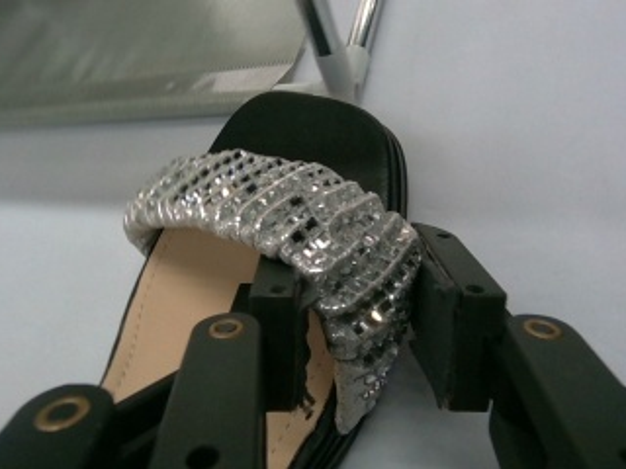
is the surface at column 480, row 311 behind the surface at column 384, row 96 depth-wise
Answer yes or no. No.
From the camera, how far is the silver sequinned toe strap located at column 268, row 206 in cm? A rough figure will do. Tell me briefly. 8 cm or so.
